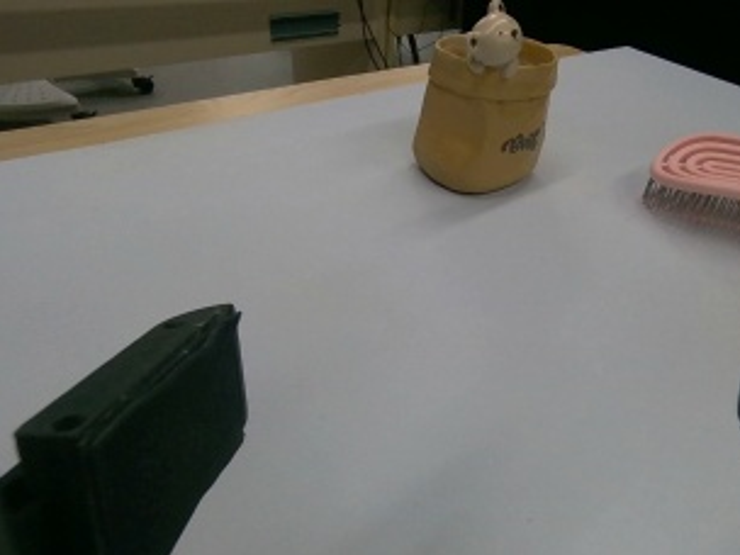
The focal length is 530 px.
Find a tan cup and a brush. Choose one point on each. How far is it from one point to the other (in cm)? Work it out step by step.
Tan cup: at (480, 132), depth ≈ 30.4 cm
Brush: at (733, 183), depth ≈ 31.7 cm
Offset in the image plane ≈ 15.6 cm
Depth offset = 31.7 - 30.4 = 1.3 cm
Distance = √(offset in the image plane² + depth offset²) = √(15.6² + 1.3²) = 15.7 cm
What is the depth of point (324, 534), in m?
0.161
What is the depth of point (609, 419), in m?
0.207
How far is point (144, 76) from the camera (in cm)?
183.6
